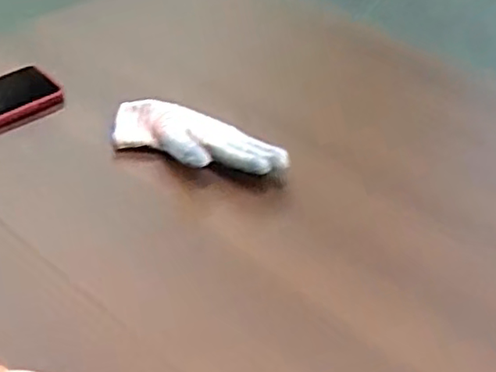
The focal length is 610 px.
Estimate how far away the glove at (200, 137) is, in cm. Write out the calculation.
Endpoints: (114, 119), (289, 162)
Actual size ≈ 19.9 cm
Apparent size = √((289 - 114)² + (162 - 119)²) = 180 px
Distance = focal length · actual size / apparent size = 610 · 19.9 / 180 = 67.4 cm
